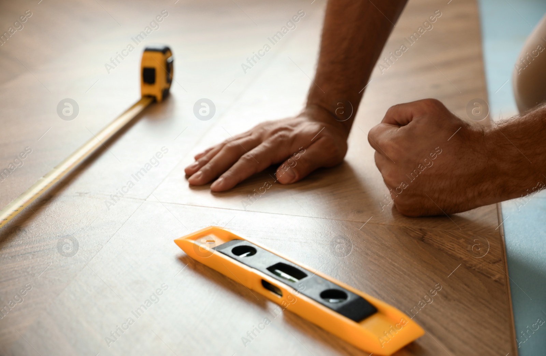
Q: Which lies at a shorter distance from the camera: the spot at pixel (383, 4) or the spot at pixel (374, 278)?
[a] the spot at pixel (383, 4)
[b] the spot at pixel (374, 278)
A: b
Q: Which lies at a shorter distance from the camera: the spot at pixel (93, 226) or the black insert on level?
[a] the black insert on level
[b] the spot at pixel (93, 226)
A: a
Q: What distance is the spot at pixel (445, 286) from the camera at?
[a] 503 millimeters
[b] 133 millimeters
[c] 980 millimeters
[d] 259 millimeters
A: a
